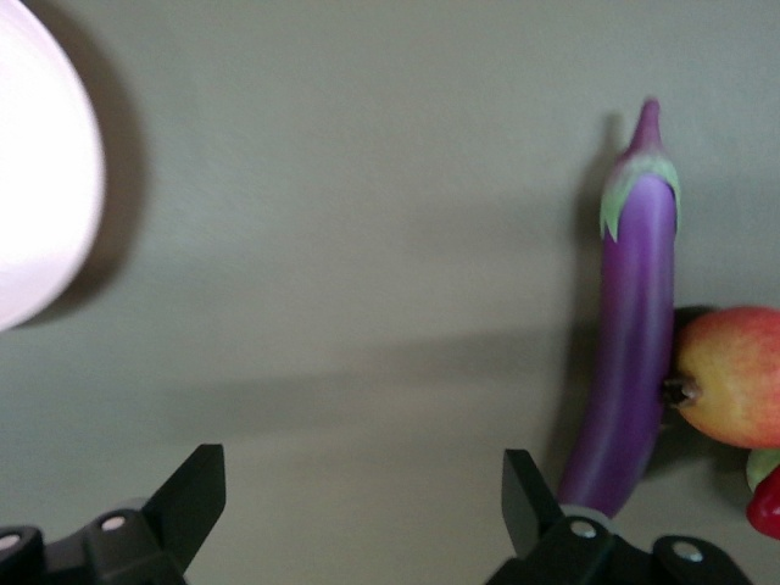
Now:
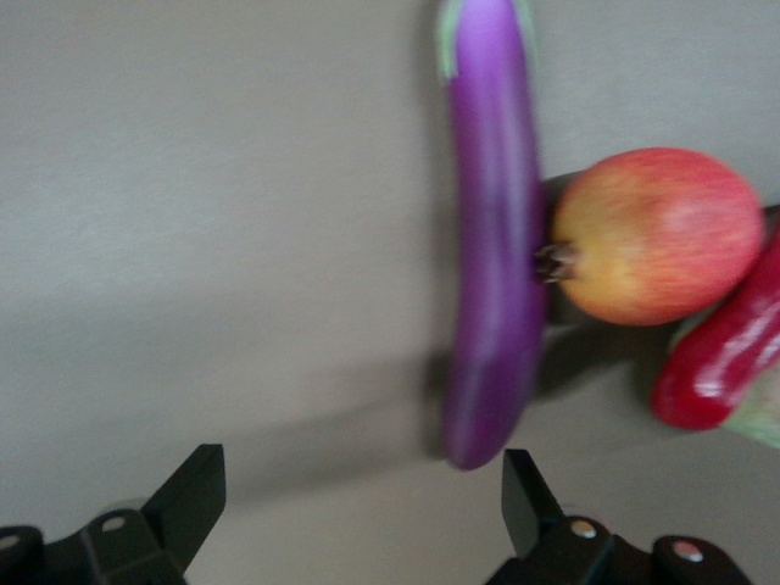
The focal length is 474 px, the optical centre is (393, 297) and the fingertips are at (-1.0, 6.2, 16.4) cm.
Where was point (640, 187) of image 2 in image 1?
[761, 354]
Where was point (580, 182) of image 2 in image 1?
[706, 333]
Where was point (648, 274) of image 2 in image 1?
[761, 421]
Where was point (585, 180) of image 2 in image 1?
[711, 333]
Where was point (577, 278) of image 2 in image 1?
[696, 407]
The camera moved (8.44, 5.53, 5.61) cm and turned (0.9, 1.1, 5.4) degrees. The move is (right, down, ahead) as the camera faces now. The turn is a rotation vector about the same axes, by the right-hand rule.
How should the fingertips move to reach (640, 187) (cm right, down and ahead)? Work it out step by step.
Match in image 1: (761, 354)
Lens distortion: small
Corrected for the turn = (761, 354) rotated by (-0.9, -1.1, -5.4) degrees = (751, 327)
Shift in y = 327 - 187 = 140 px
Pixels from centre = 327 - 297 = 30 px
Depth = (focal length · move down - pixels from centre · move ahead) / shift = (474 · 5.53 - 30 · 5.61) / 140 = (2621.22 - 168.3) / 140 = 2452.92 / 140 = 17.5 cm
Right of the camera = (x - centre x) · depth / focal length = (640 - 393) · 17.5 / 474 = 9.1 cm
Down from the camera = (y - centre y) · depth / focal length = (187 - 297) · 17.5 / 474 = -4.1 cm
Offset = (right, down, depth) - fingertips = (9.1, -4.1, 17.5) - (-1.0, 6.2, 16.4) = (10.1, -10.3, 1.1) cm
Would closing now pinch that exact spot? no
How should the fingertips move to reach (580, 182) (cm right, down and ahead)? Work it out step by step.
Match in image 1: (706, 333)
Lens distortion: small
Corrected for the turn = (706, 333) rotated by (-0.9, -1.1, -5.4) degrees = (696, 311)
Shift in y = 311 - 182 = 129 px
Pixels from centre = 311 - 297 = 14 px
Depth = (focal length · move down - pixels from centre · move ahead) / shift = (474 · 5.53 - 14 · 5.61) / 129 = (2621.22 - 78.54) / 129 = 2542.68 / 129 = 19.7 cm
Right of the camera = (x - centre x) · depth / focal length = (580 - 393) · 19.7 / 474 = 7.8 cm
Down from the camera = (y - centre y) · depth / focal length = (182 - 297) · 19.7 / 474 = -4.8 cm
Offset = (right, down, depth) - fingertips = (7.8, -4.8, 19.7) - (-1.0, 6.2, 16.4) = (8.8, -11.0, 3.3) cm
Would closing now pinch that exact spot? no
